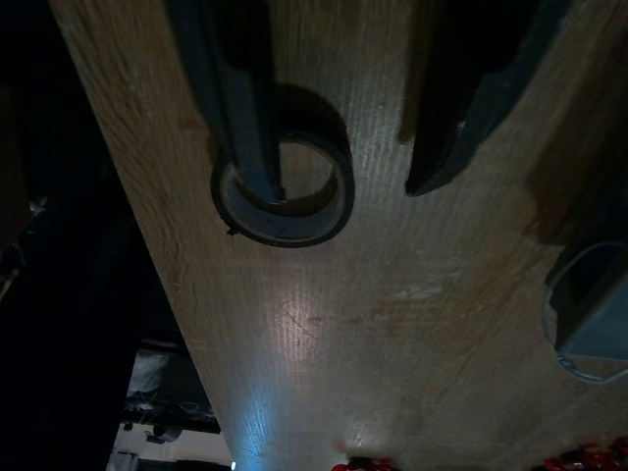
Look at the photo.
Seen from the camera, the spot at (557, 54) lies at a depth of 10.1cm.
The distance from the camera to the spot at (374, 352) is 22.7cm.
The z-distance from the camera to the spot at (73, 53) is 10.7cm.
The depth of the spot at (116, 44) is 10.4cm.
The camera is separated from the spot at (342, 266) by 17.0cm.
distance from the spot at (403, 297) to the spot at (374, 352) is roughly 5.7cm
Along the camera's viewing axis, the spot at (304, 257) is 16.6cm out.
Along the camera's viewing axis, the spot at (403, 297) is 18.5cm out.
